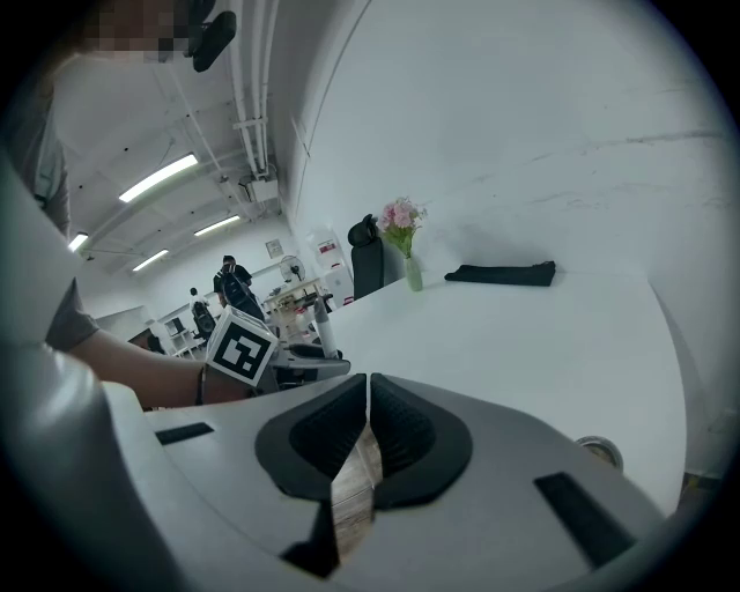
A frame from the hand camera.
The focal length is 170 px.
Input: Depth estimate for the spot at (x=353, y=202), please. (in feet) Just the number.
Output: 4.0
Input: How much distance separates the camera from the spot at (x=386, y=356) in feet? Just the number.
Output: 1.1
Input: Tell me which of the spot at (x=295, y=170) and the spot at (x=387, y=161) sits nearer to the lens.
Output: spot at (x=387, y=161)
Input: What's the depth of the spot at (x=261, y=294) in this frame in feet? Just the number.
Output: 15.1
